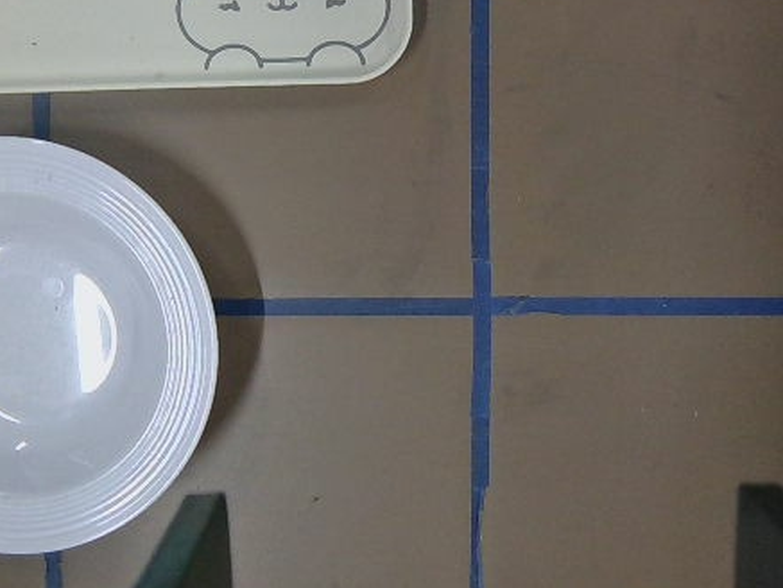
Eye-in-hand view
[request] How far are the fingers' ends from the white round plate at pixel (27, 327)? Roughly is fine.
[reply] 38 centimetres
